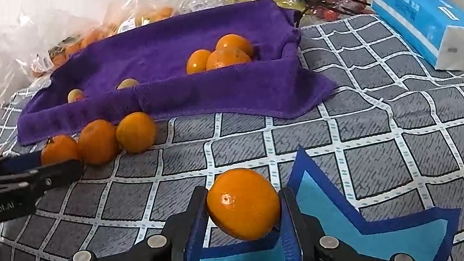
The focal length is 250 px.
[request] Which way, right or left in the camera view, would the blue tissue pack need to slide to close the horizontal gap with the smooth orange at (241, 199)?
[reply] Left.
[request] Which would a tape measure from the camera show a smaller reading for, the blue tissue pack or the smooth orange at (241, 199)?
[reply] The smooth orange.
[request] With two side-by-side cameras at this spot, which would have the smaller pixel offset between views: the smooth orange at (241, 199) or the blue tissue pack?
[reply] The blue tissue pack.
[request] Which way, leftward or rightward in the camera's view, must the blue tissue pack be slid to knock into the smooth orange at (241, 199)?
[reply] Leftward.
